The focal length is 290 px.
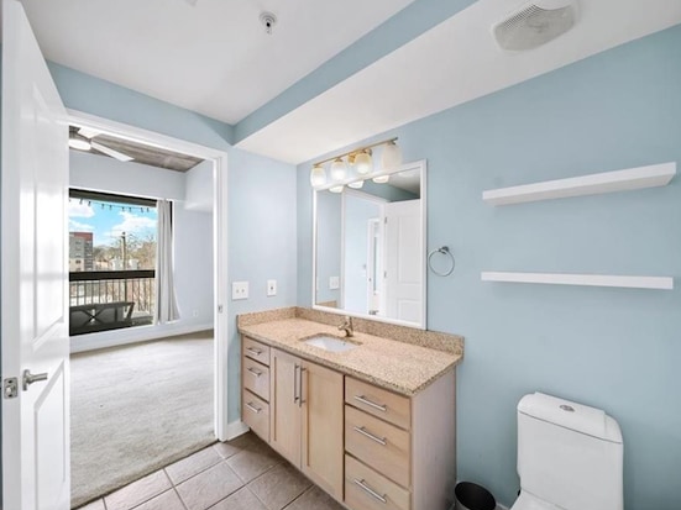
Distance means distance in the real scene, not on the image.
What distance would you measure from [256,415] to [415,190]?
6.49 feet

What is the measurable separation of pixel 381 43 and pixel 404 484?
1.97m

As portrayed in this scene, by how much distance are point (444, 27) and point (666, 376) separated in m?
1.61

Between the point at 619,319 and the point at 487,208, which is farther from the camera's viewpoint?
the point at 487,208

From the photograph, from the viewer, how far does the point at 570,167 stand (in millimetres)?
1316

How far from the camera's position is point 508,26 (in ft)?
3.53

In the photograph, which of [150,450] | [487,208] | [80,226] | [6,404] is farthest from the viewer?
[80,226]

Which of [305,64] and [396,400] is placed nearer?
[396,400]

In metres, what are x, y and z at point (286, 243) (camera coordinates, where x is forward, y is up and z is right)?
(2.69, 0.10, -0.50)

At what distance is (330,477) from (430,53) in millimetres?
2159

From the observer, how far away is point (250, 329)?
2.28 metres

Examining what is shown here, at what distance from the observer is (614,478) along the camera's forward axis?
1047 mm

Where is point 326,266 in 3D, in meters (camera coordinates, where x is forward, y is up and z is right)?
(2.51, -0.10, -0.12)

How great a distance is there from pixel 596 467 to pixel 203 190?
534cm

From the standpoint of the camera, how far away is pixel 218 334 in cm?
229

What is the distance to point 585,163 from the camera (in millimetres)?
1279

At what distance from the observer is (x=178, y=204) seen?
538 cm

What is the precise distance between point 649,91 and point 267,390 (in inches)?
100

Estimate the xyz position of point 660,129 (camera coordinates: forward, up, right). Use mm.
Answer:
(1115, 500, 1272)

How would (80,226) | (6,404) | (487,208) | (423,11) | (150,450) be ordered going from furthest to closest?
(80,226) > (150,450) > (487,208) > (423,11) > (6,404)

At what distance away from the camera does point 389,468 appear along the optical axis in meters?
1.32

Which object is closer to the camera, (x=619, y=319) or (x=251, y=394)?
(x=619, y=319)

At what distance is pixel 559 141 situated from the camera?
1.35 m
